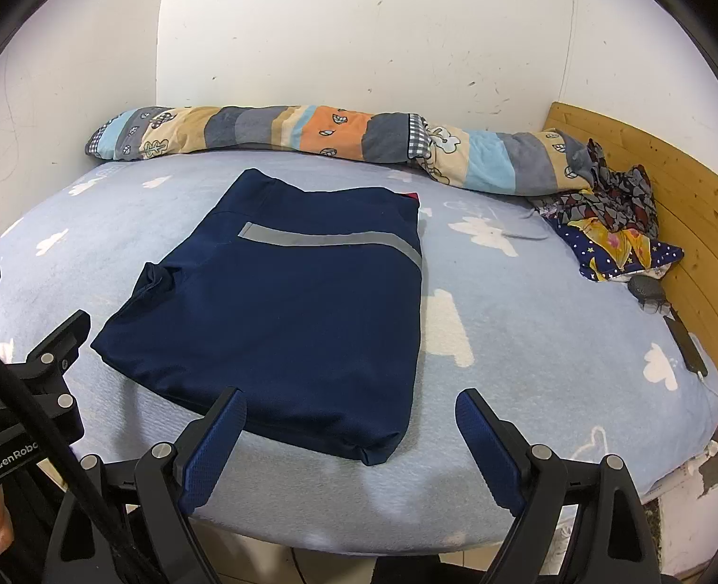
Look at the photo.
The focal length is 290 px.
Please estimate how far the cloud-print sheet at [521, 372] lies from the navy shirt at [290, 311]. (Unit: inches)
9.1 inches
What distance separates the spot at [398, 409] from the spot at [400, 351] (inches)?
2.0 inches
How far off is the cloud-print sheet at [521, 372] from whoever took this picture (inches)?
10.0 inches
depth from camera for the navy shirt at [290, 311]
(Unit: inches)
8.8 inches
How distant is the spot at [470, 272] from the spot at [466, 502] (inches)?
11.5 inches
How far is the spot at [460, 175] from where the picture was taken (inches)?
26.6 inches
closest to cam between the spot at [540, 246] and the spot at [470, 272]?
The spot at [470, 272]
